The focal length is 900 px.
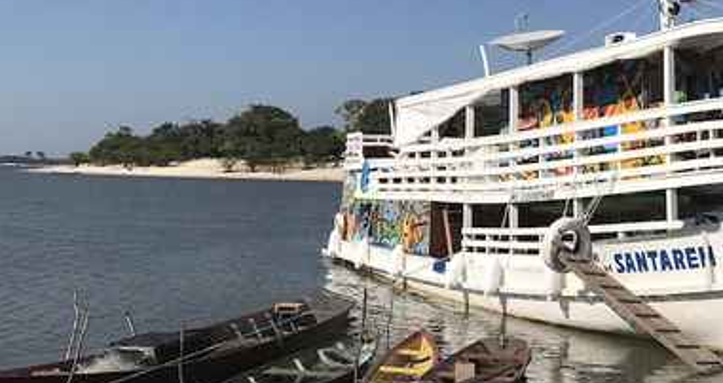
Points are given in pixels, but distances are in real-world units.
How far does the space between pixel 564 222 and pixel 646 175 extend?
204cm

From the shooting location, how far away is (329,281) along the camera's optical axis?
3476 centimetres

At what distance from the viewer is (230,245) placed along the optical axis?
1890 inches

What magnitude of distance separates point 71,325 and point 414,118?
1084 cm

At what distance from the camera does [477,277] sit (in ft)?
75.2

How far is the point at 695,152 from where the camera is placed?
60.9ft

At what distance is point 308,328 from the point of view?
19.9m

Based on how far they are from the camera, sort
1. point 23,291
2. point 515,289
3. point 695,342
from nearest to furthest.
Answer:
1. point 695,342
2. point 515,289
3. point 23,291

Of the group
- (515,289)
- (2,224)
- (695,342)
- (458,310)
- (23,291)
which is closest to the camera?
(695,342)

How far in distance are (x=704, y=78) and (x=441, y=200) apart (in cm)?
780

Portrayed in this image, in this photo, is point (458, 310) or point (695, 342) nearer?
point (695, 342)

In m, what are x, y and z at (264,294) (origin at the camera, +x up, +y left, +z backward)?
(-3.56, 3.29, -31.59)

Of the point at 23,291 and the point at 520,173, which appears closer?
the point at 520,173

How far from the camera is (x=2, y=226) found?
57.7 meters

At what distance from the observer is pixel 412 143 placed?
85.9 ft

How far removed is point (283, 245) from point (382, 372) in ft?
108

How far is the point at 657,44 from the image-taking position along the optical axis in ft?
58.9

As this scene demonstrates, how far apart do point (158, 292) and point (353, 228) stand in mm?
7106

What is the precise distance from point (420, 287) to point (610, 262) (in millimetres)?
9434

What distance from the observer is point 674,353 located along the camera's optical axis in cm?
1798

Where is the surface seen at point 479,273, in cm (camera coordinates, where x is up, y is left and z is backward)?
(-211, -301, -2284)

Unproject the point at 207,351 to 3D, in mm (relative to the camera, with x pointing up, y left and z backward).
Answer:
(-3031, 2877, -17497)

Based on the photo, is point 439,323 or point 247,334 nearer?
point 247,334
